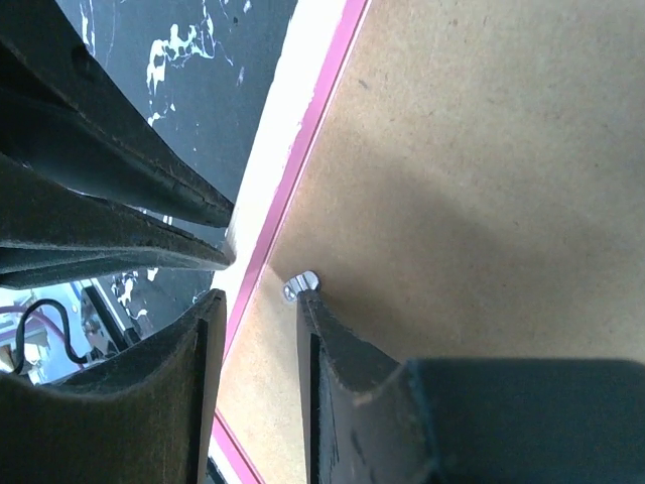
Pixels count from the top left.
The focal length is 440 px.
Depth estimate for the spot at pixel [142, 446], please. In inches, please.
2.5
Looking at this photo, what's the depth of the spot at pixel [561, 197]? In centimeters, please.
9.4
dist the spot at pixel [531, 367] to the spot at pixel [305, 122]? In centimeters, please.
10.2
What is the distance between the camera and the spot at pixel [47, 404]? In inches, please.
1.6
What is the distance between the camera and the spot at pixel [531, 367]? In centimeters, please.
3.5
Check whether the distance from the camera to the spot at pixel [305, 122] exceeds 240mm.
no
